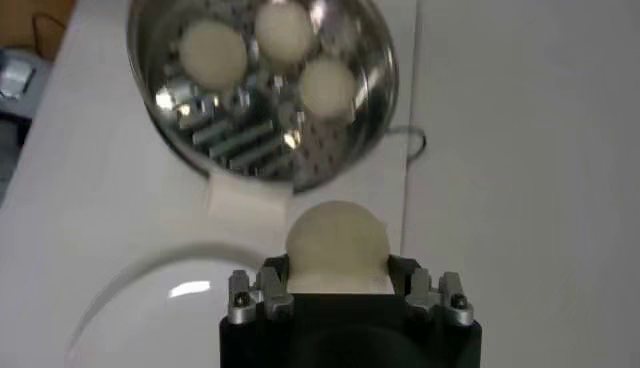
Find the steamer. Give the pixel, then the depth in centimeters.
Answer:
[260, 150], 39.8 centimeters

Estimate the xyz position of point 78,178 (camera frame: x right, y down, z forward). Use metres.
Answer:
(-0.346, -0.010, 0.458)

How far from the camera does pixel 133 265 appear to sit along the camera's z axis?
1.500 feet

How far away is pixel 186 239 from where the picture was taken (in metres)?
0.48

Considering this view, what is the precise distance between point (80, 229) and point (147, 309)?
14.3cm

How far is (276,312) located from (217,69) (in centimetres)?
31.4

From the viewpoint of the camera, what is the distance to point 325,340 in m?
0.13

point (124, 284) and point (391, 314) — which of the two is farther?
point (124, 284)

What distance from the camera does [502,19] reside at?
2.525ft

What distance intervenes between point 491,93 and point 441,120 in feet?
0.51

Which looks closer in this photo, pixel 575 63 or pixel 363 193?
pixel 363 193

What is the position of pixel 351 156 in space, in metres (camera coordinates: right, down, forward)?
(0.031, -0.032, 0.367)

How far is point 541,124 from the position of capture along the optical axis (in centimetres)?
74.5

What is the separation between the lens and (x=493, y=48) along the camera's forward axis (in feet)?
2.44

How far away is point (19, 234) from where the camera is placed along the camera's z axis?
0.42m

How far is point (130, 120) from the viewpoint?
49.3cm

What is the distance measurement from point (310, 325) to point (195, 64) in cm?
32.9

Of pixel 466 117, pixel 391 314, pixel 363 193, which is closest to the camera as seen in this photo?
pixel 391 314
